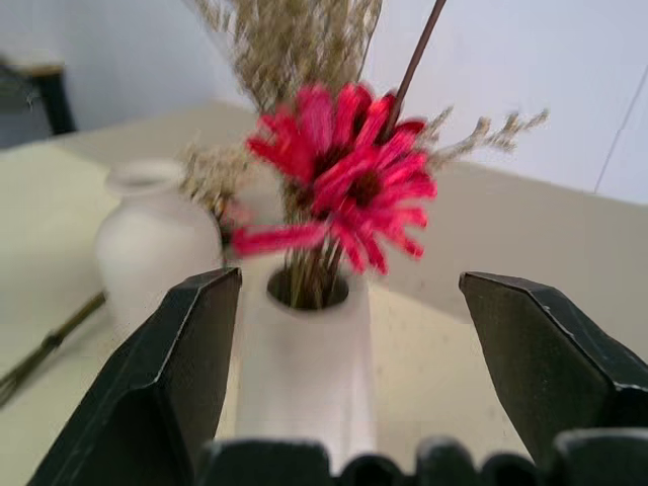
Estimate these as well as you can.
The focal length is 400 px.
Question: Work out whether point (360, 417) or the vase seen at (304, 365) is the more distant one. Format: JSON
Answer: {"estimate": "point (360, 417)"}

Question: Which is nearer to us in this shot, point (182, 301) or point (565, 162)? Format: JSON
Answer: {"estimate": "point (182, 301)"}

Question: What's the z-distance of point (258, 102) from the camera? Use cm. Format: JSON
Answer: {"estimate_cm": 12.3}

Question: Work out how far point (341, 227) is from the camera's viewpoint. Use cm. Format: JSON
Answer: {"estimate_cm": 10.0}

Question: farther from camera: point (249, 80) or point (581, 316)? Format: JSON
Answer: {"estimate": "point (249, 80)"}

